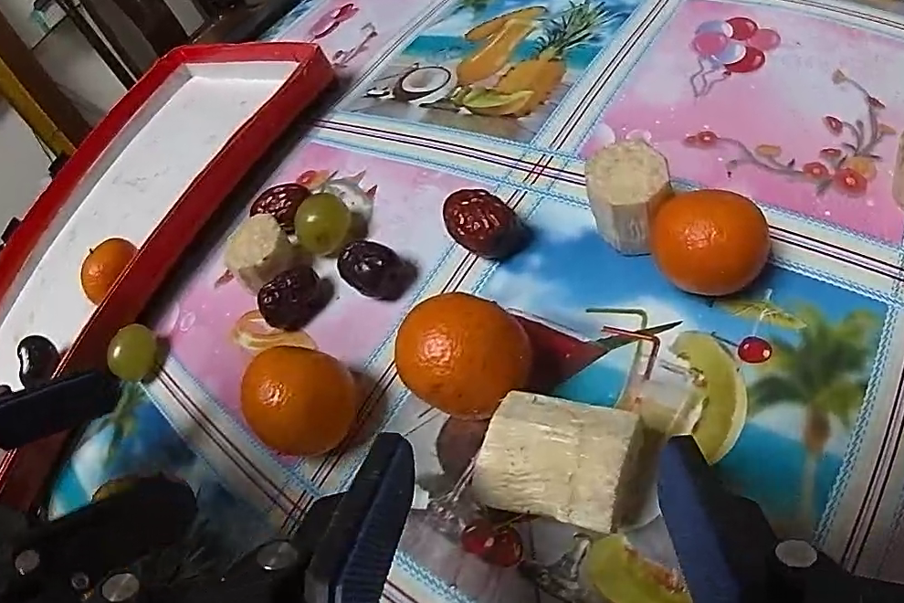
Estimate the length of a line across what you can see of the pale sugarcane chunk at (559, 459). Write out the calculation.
Real span ≈ 2.8 cm
Edge pixels: (549, 517), (571, 401)
Span in pixels = √((571 - 549)² + (517 - 401)²) = 118 px
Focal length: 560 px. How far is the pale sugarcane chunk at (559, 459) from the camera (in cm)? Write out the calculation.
Depth = focal length · real span / span in pixels = 560 · 2.8 / 118 = 13.3 cm
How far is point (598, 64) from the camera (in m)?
0.240
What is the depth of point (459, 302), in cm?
14.5
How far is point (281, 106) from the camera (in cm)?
25.8
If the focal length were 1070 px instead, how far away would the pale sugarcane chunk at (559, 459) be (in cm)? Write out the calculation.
Depth = focal length · real span / span in pixels = 1070 · 2.8 / 118 = 25.4 cm
